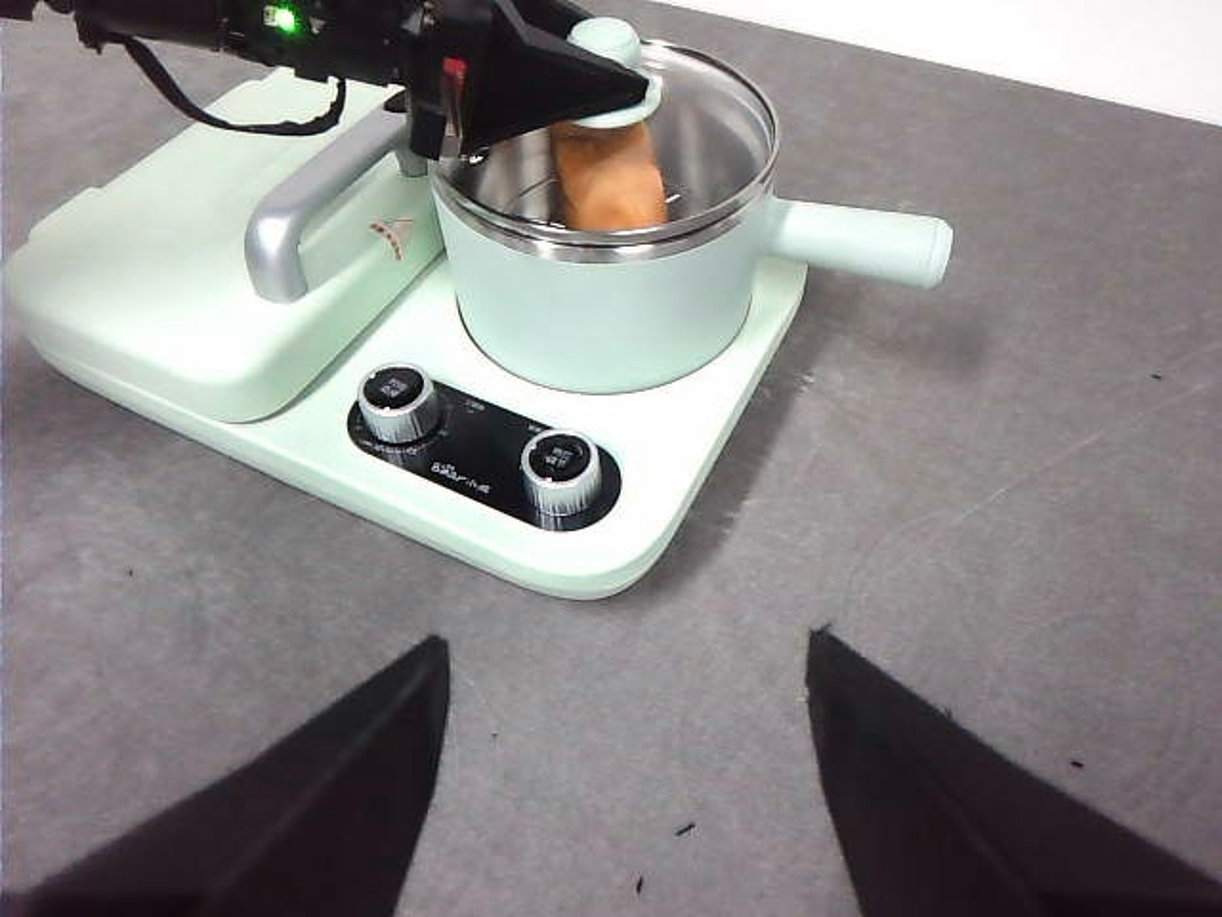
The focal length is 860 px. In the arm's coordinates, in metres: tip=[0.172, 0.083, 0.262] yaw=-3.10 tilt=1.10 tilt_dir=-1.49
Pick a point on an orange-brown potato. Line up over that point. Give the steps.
Orange-brown potato: at (611, 176)
Where the gripper would land: below the picture
Offset right in the picture: about -0.013 m
Offset up in the picture: about 0.286 m
Picture right, in the arm's axes = (cos(yaw), sin(yaw)) = (cos(-3.10), sin(-3.10)) = (-0.999, -0.042)
Picture up, in the arm's axes = (-sin(yaw), cos(yaw)) = (0.042, -0.999)
Move = offset right * picture right + offset up * picture up = -0.013 * (-0.999, -0.042) + 0.286 * (0.042, -0.999) = (0.025, -0.285) m
Goal = tip + move = (0.172, 0.083) + (0.025, -0.285) = (0.197, -0.202) m
Length of the move = sqrt(0.025^2 + (-0.285)^2) = 0.286 m
Lined up to begin with (within 0.02 m)? 0.286 >= 0.02, so no
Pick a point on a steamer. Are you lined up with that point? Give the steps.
Steamer: at (611, 308)
Where the gripper would land: below the picture
Offset right in the picture: about -0.014 m
Offset up in the picture: about 0.230 m
Picture right, in the arm's axes = (cos(yaw), sin(yaw)) = (cos(-3.10), sin(-3.10)) = (-0.999, -0.042)
Picture up, in the arm's axes = (-sin(yaw), cos(yaw)) = (0.042, -0.999)
Move = offset right * picture right + offset up * picture up = -0.014 * (-0.999, -0.042) + 0.230 * (0.042, -0.999) = (0.024, -0.229) m
Goal = tip + move = (0.172, 0.083) + (0.024, -0.229) = (0.196, -0.146) m
Length of the move = sqrt(0.024^2 + (-0.229)^2) = 0.230 m
Lined up (within 0.02 m)? 0.230 >= 0.02, so no
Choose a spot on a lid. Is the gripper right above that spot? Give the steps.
Lid: at (711, 113)
Where the gripper would land: below the picture
Offset right in the picture: about 0.033 m
Offset up in the picture: about 0.339 m
Picture right, in the arm's axes = (cos(yaw), sin(yaw)) = (cos(-3.10), sin(-3.10)) = (-0.999, -0.042)
Picture up, in the arm's axes = (-sin(yaw), cos(yaw)) = (0.042, -0.999)
Move = offset right * picture right + offset up * picture up = 0.033 * (-0.999, -0.042) + 0.339 * (0.042, -0.999) = (-0.019, -0.340) m
Goal = tip + move = (0.172, 0.083) + (-0.019, -0.340) = (0.153, -0.257) m
Length of the move = sqrt((-0.019)^2 + (-0.340)^2) = 0.341 m
Lined up (within 0.02 m)? 0.341 >= 0.02, so no
